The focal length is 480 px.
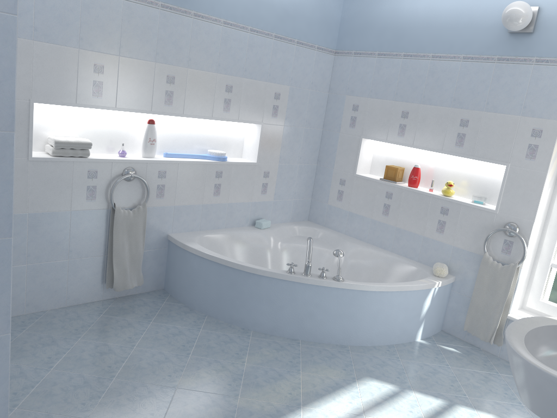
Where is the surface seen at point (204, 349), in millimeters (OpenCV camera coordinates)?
(-452, 859, 2960)

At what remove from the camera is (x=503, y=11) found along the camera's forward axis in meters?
3.12

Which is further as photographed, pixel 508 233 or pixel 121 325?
pixel 508 233

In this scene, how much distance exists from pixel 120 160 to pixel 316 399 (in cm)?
195

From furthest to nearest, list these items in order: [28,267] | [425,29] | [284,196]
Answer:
1. [284,196]
2. [425,29]
3. [28,267]

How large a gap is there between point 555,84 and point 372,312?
73.8 inches

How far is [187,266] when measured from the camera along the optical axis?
348 cm

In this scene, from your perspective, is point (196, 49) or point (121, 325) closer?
point (121, 325)

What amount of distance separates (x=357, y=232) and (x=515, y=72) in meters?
1.77

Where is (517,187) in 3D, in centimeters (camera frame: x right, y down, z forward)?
(162, -15, 327)

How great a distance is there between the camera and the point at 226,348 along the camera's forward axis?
9.85ft

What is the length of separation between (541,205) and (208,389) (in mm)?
2433

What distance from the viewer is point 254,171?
13.3 feet

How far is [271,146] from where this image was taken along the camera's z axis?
4.12 metres

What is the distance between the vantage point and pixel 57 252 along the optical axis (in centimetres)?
310

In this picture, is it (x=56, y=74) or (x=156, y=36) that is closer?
(x=56, y=74)

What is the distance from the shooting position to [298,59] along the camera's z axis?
4.08 metres

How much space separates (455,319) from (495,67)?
6.07 ft

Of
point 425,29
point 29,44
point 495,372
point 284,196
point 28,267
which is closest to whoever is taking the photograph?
point 29,44

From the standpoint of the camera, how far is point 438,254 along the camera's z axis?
372cm

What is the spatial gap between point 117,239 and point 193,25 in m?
1.56

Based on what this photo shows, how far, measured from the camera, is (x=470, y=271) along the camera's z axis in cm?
354

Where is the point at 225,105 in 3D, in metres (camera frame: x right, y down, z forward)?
(-0.41, -0.79, 3.69)
